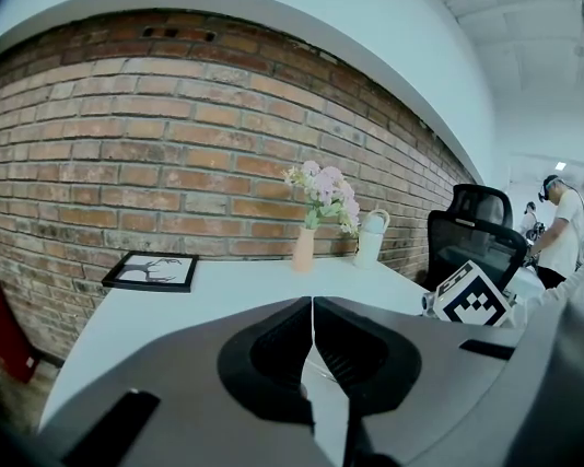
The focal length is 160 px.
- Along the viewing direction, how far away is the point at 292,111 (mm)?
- About 395 millimeters.
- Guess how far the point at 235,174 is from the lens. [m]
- Close to 0.405 meters.
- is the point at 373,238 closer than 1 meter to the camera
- Yes
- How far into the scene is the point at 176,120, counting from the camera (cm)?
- It's about 31.0 centimeters away.
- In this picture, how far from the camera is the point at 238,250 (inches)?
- The point at 238,250 sits about 18.6 inches away.
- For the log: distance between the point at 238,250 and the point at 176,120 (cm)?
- 38.1 centimeters or so.
